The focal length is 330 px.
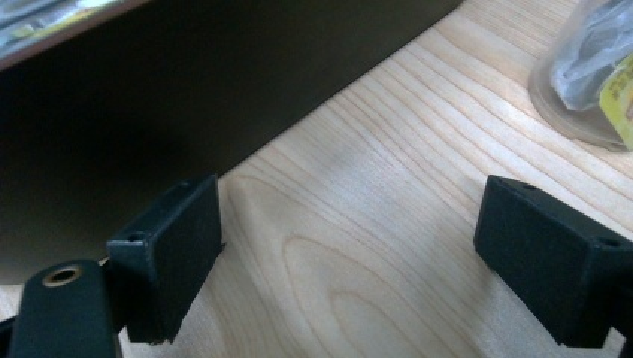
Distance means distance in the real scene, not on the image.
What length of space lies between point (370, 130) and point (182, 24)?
75mm

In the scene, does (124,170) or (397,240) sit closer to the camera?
(124,170)

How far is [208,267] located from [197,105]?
4.1cm

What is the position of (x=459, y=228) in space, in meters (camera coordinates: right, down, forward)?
(0.046, 0.016, 0.104)

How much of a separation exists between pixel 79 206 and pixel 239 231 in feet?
0.141

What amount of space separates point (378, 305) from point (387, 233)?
0.86 inches

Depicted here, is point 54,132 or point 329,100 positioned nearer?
point 54,132

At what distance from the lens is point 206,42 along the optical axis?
7.0cm

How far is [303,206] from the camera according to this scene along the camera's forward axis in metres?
0.108

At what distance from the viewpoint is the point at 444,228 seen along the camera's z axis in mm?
104

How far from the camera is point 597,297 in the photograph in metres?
0.058

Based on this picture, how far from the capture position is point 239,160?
0.111 metres

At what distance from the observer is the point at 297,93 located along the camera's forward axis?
0.108 m

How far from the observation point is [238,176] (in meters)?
0.112

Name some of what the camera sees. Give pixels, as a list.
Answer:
- glass (590, 67)

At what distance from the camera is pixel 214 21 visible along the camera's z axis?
0.068 metres

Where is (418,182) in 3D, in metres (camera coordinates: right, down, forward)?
(0.035, 0.001, 0.112)

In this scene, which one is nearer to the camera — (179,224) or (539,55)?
(179,224)
